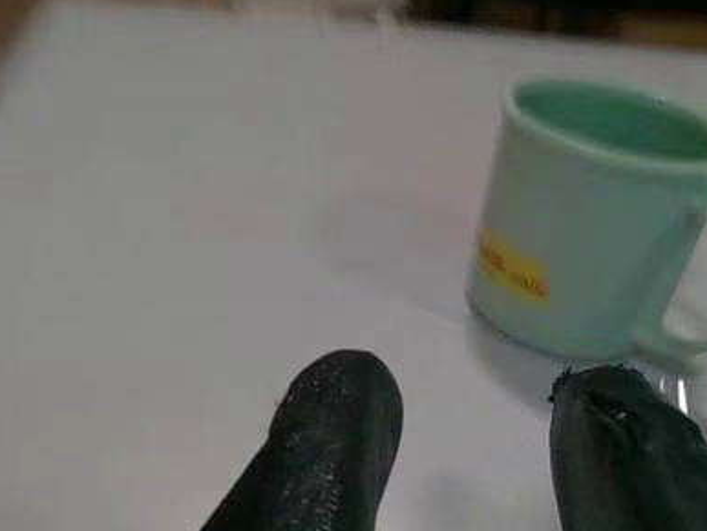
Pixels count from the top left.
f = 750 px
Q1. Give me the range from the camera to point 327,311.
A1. 29.2 cm

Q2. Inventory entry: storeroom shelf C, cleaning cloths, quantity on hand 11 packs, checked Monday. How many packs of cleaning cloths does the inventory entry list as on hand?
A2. The entry lists 11 packs of cleaning cloths on hand.

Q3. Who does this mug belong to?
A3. The photo can't tell me that.

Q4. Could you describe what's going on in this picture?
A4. A pale green mug with a small yellow and red label stands on a plain white surface. Two dark, worn gripper fingers reach in from the bottom edge, one of them close to the mug. The background beyond the surface is blurry.

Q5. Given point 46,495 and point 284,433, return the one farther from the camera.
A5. point 46,495

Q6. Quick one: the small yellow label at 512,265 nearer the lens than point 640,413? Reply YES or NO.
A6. NO

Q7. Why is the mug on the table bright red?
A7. It isn't; the mug is pale green.

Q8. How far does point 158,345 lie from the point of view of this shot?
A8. 26.6 cm

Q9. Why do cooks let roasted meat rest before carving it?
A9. Resting helps the meat hold on to its juices, so less liquid runs out when it is cut.

